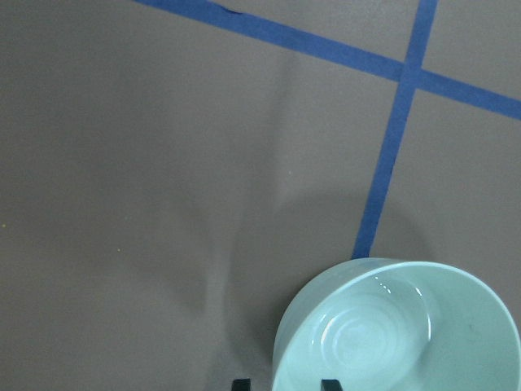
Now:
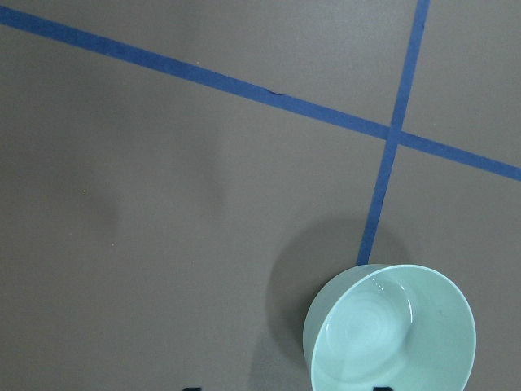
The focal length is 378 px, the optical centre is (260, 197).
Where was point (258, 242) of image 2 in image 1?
[212, 223]
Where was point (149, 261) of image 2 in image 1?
[58, 247]
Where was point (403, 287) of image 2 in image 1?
[418, 290]
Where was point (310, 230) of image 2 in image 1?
[286, 209]
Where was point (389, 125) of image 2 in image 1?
[403, 60]
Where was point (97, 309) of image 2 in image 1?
out of view
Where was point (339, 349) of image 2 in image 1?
[326, 370]
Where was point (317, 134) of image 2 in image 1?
[295, 73]
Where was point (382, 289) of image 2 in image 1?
[388, 291]
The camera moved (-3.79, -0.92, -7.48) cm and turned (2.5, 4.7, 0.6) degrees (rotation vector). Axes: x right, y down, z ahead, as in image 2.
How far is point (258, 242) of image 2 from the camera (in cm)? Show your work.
Same point in image 1: (212, 223)
Lens distortion: small
Corrected for the turn = (212, 223) rotated by (-2.5, -4.7, -0.6) degrees = (180, 241)
Shift in x = 180 − 258 = -78 px
Pixels from centre = 180 − 260 = -80 px
Depth = (focal length × move right − pixels from centre × move ahead) ÷ shift = (378 × (-3.79) − (-80) × (-7.48)) ÷ (-78) = (-1432.62 − 598.4) ÷ (-78) = -2031.02 ÷ (-78) = 26.0 cm
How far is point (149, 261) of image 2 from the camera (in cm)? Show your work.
Same point in image 1: (58, 247)
Lens distortion: small
Corrected for the turn = (58, 247) rotated by (-2.5, -4.7, -0.6) degrees = (15, 269)
Shift in x = 15 − 149 = -134 px
Pixels from centre = 15 − 260 = -245 px
Depth = (focal length × move right − pixels from centre × move ahead) ÷ shift = (378 × (-3.79) − (-245) × (-7.48)) ÷ (-134) = (-1432.62 − 1832.6) ÷ (-134) = -3265.22 ÷ (-134) = 24.4 cm
